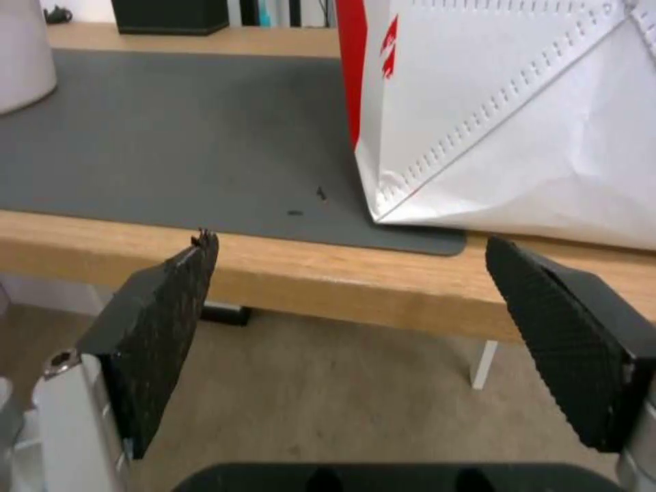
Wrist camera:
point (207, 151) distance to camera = 0.306 metres
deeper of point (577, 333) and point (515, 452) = point (515, 452)
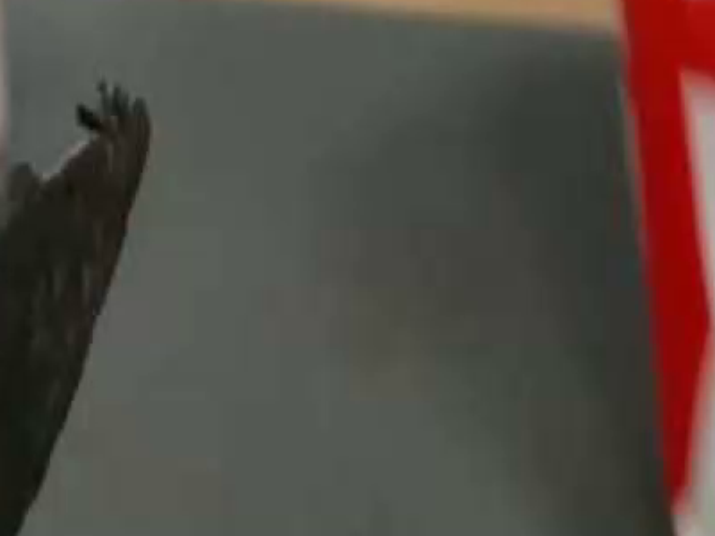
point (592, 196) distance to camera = 0.424 metres
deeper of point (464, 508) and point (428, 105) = point (428, 105)
